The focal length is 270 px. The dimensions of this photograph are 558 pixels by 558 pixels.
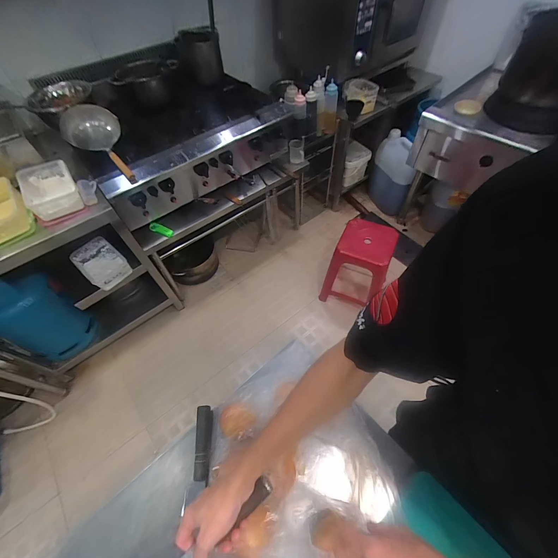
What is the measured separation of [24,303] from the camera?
3.633ft

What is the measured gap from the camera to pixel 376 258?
1.26 meters

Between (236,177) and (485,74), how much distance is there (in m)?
1.48

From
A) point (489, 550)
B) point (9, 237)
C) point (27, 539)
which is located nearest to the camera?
point (489, 550)

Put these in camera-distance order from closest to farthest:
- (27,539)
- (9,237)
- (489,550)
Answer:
(489,550) < (9,237) < (27,539)

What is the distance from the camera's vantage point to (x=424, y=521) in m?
0.47

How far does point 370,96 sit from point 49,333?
2.04m

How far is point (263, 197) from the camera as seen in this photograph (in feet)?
4.92

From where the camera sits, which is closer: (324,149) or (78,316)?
(78,316)

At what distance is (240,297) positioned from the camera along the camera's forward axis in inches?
66.66

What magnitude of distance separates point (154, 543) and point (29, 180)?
1199mm

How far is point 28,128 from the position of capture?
129.4 cm

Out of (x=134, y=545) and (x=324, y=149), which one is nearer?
(x=134, y=545)

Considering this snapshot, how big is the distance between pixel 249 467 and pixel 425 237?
6.342 feet

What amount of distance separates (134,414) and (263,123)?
4.972ft

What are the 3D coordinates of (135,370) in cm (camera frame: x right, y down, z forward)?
(-75.0, 47.7, 142.9)

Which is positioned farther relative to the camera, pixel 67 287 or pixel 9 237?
pixel 67 287

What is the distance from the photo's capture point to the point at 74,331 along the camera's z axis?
1316 mm

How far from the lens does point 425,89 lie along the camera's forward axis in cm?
172.8

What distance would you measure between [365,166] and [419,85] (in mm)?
575

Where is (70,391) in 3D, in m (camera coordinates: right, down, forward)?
(-1.059, 0.571, 1.388)

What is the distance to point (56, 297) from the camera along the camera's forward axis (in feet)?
3.92

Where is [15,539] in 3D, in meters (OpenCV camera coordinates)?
(-1.050, 1.038, 1.088)
